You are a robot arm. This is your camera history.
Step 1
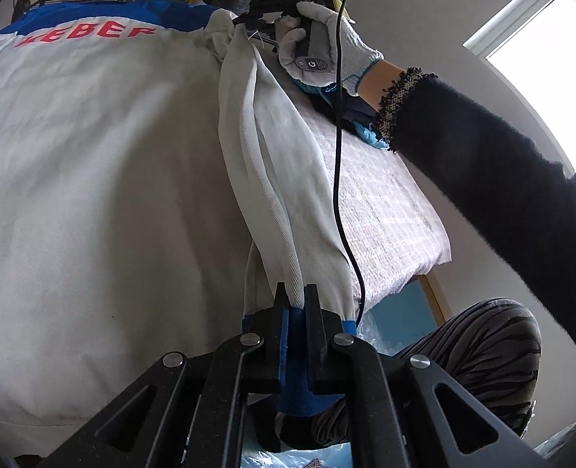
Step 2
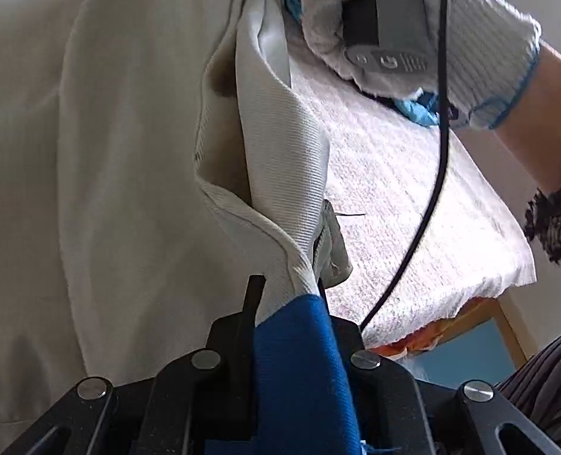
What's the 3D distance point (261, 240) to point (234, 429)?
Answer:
6.0 cm
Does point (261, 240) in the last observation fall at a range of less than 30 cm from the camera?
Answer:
yes
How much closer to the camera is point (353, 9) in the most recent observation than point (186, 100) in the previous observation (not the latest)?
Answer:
7.1 cm
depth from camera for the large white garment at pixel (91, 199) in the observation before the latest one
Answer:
12.5 cm
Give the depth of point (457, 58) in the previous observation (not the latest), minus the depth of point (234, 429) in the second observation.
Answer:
66.0 cm
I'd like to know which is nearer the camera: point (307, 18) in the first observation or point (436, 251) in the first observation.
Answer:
point (307, 18) in the first observation
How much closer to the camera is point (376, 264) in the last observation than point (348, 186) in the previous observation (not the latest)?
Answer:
6.0 cm
